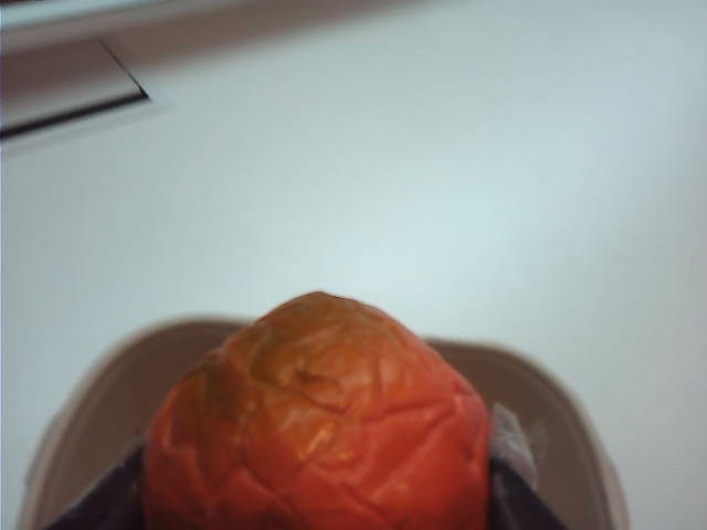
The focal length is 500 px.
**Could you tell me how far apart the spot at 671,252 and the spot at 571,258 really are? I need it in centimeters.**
7.1 centimetres

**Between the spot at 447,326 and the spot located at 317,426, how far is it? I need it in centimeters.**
19.6 centimetres

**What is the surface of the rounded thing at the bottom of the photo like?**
It is shiny and covered in wrinkles and creases.

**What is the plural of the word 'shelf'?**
The plural of 'shelf' is 'shelves'.

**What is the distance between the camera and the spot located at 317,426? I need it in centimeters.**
7.9 centimetres

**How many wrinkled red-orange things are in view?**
Just one.

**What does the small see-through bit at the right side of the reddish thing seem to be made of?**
It seems to be made of thin, clear plastic.

